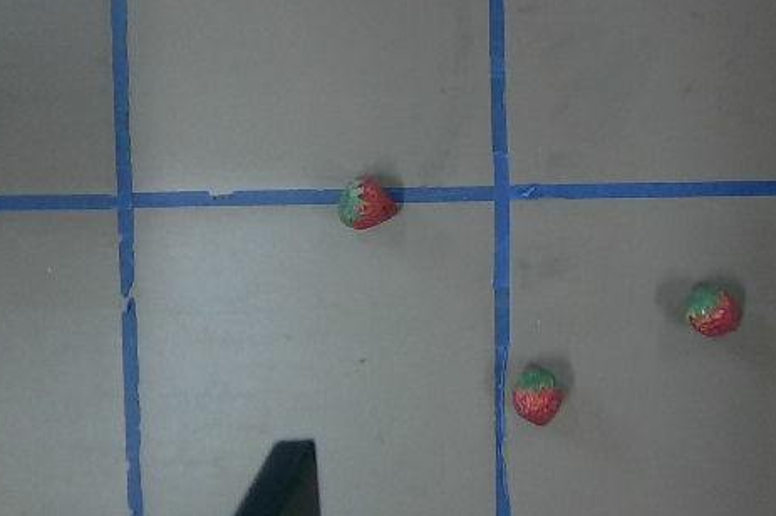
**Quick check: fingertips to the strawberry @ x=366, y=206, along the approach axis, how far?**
32.3 cm

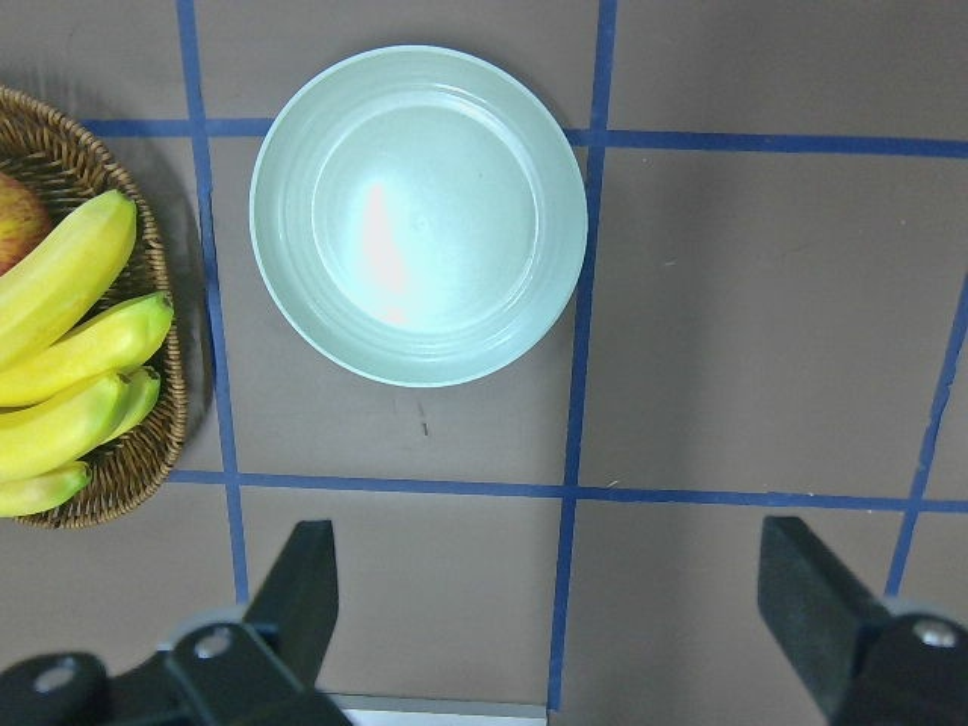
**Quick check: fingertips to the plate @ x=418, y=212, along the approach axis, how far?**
28.6 cm

